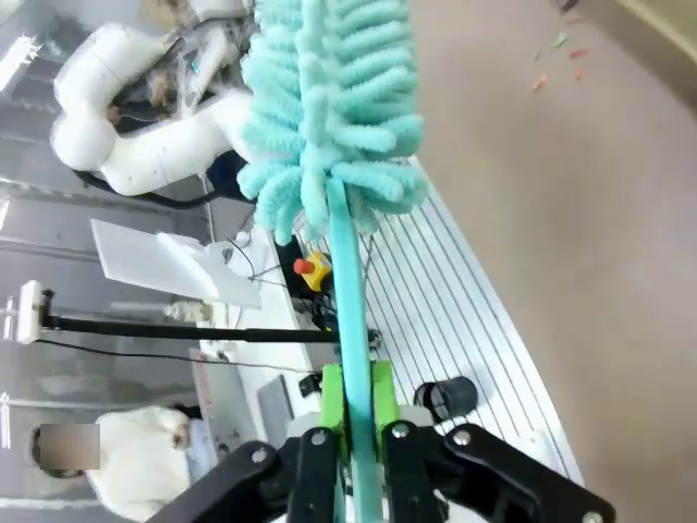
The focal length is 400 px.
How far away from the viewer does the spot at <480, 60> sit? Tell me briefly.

The spot at <480, 60> lies at roughly 601 millimeters from the camera.

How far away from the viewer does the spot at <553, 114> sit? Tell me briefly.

The spot at <553, 114> lies at roughly 493 millimeters from the camera.

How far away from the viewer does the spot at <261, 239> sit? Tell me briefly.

The spot at <261, 239> lies at roughly 1187 millimeters from the camera.

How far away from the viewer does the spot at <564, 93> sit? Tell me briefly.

The spot at <564, 93> lies at roughly 476 millimeters from the camera.

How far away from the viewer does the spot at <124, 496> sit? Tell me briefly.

The spot at <124, 496> lies at roughly 1264 millimeters from the camera.

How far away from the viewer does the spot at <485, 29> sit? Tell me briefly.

The spot at <485, 29> lies at roughly 592 millimeters from the camera.

